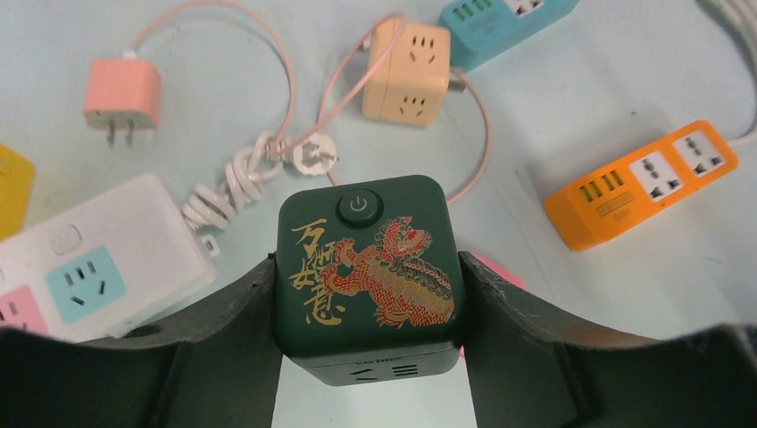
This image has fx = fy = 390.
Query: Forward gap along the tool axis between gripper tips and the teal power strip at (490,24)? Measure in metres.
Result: 0.245
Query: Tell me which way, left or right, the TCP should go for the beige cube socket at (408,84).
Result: right
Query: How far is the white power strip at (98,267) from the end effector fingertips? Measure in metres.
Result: 0.178
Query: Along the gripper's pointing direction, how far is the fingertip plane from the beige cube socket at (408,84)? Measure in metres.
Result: 0.156
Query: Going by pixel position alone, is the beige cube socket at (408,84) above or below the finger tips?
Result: above
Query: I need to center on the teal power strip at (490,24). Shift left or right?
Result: right
